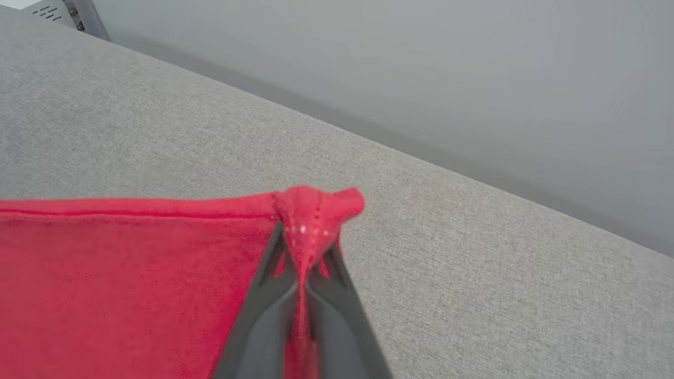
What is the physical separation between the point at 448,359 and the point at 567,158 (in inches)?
10.34

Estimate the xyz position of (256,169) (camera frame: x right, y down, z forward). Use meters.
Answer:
(-0.064, -0.016, 0.294)

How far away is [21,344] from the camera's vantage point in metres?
0.176

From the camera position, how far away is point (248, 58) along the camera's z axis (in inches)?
18.91

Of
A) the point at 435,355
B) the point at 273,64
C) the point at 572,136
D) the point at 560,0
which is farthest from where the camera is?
the point at 273,64

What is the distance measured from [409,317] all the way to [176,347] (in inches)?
5.84

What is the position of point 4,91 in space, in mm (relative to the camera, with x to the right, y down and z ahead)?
(-301, -90, 302)

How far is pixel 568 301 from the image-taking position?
28.7 centimetres

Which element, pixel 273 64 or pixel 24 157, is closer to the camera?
pixel 24 157

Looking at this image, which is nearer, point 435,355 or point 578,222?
point 435,355

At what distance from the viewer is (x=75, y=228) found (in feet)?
0.677

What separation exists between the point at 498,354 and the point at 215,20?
1.479 ft

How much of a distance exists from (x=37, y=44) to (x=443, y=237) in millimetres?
421

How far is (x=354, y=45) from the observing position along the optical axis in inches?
15.85

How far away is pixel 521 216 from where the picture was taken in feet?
1.065

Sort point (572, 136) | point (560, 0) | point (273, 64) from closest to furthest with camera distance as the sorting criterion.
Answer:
point (560, 0) → point (572, 136) → point (273, 64)

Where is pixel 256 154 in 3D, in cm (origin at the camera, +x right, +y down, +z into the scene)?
(-6.6, -2.8, 30.4)

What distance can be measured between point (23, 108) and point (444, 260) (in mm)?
372

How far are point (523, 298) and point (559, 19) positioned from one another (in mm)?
214

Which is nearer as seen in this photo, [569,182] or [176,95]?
[176,95]

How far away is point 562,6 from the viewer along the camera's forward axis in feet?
0.997

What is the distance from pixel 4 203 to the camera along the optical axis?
0.223m

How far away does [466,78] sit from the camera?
1.254ft
